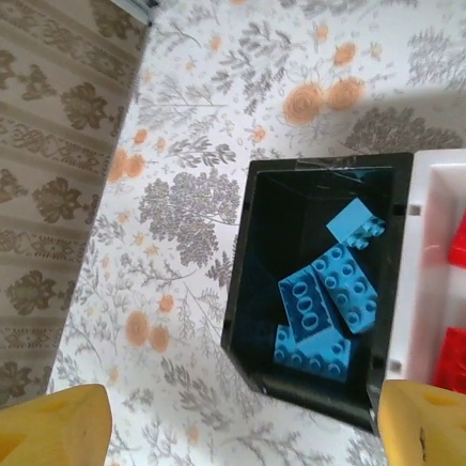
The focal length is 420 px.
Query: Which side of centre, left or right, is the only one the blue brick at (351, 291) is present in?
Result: right
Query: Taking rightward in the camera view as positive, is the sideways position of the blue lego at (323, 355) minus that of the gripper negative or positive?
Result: positive
